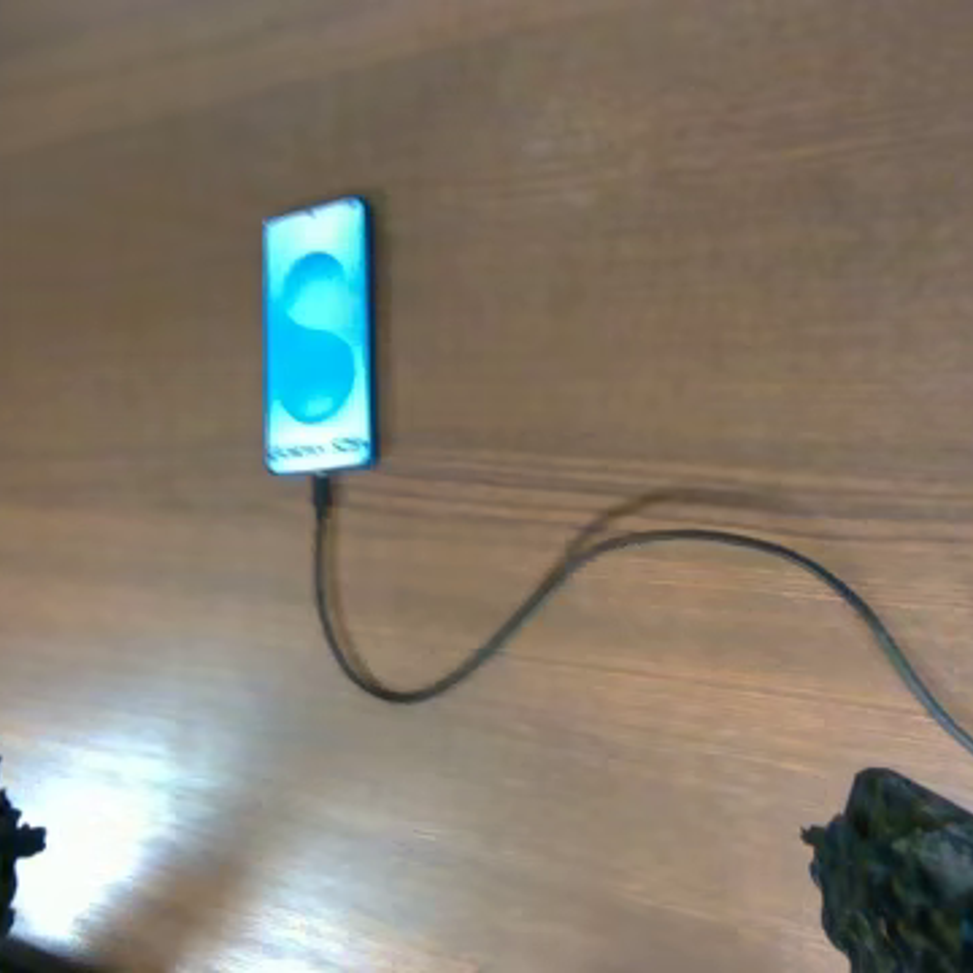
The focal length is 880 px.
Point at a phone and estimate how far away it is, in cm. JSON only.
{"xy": [317, 312], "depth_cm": 51.8}
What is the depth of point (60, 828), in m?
0.592
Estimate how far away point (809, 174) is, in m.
0.409
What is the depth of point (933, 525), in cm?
37.4
